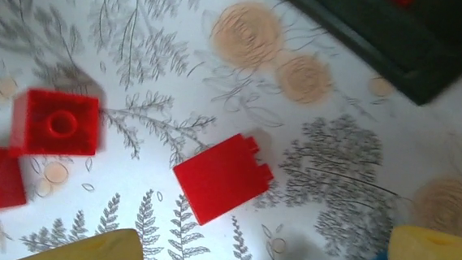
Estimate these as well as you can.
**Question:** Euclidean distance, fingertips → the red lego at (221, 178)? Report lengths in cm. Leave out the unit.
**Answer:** 6.5

